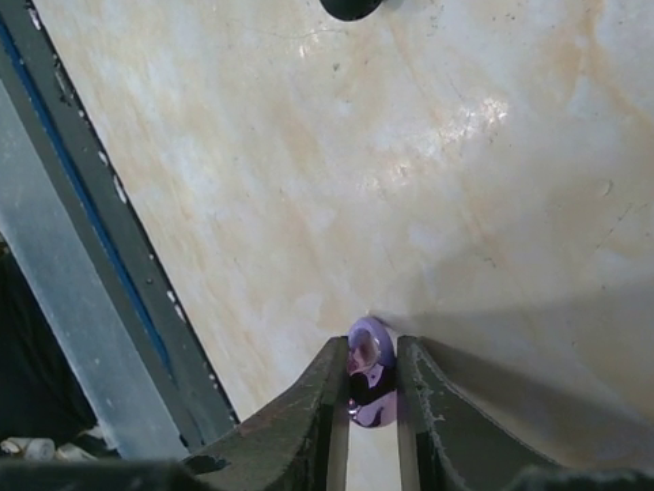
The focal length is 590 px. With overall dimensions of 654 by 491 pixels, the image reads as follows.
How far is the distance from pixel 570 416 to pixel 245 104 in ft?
0.39

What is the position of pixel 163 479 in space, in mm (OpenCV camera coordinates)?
(-9, 13, 34)

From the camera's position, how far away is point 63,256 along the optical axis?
49.3 cm

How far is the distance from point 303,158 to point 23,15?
0.24m

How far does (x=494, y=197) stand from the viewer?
4.22 inches

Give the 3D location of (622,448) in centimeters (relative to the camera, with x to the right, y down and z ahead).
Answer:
(5.5, 3.8, 10.3)

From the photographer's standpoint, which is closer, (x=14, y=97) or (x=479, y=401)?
(x=479, y=401)

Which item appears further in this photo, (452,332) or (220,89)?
(220,89)

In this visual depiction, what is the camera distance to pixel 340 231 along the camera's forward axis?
0.15m

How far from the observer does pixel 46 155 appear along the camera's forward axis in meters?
0.39

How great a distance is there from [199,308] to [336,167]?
0.16m

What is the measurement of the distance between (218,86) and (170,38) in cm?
2.9

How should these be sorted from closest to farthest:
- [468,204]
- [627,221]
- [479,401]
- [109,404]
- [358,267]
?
[627,221] < [468,204] < [479,401] < [358,267] < [109,404]

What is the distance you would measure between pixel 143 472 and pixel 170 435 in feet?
1.43

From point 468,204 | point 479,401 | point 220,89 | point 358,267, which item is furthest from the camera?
point 220,89

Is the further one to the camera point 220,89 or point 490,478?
point 220,89

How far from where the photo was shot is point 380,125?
4.97 inches

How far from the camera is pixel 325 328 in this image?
18.4cm

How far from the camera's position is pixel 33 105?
36.3cm

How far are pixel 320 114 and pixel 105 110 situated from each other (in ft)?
0.56

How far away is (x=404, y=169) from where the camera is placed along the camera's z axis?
0.12 m

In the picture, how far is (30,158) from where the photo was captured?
435 mm

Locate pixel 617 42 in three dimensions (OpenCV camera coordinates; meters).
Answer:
(0.040, -0.028, 0.078)
